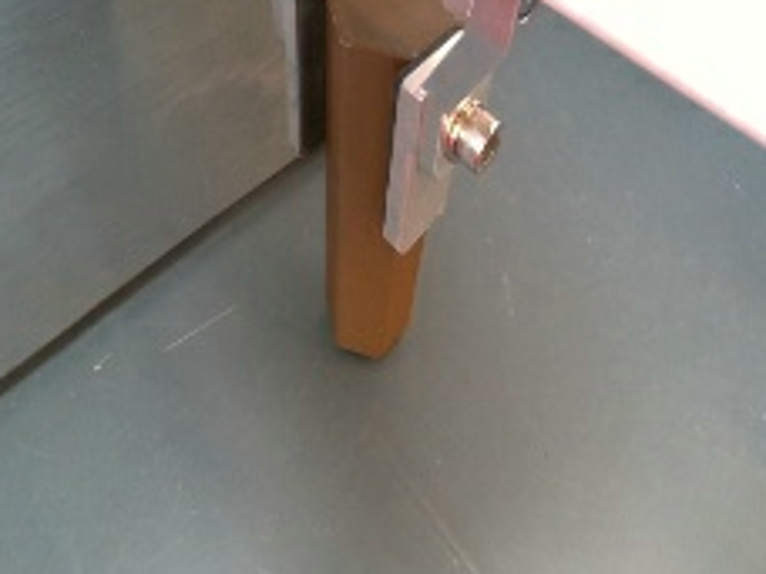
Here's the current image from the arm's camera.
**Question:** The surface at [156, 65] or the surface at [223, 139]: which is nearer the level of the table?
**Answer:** the surface at [223, 139]

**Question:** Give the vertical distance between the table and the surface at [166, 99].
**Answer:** 3.9 cm

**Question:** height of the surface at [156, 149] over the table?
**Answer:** 3.0 cm

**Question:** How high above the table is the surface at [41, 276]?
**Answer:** 2.1 cm

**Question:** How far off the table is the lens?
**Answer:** 18.0 cm

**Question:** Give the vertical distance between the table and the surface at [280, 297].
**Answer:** 0.0 cm

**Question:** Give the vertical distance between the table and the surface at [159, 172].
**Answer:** 2.5 cm

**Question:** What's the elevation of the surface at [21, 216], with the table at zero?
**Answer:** 3.4 cm

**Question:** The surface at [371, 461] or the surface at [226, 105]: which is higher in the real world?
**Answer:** the surface at [226, 105]

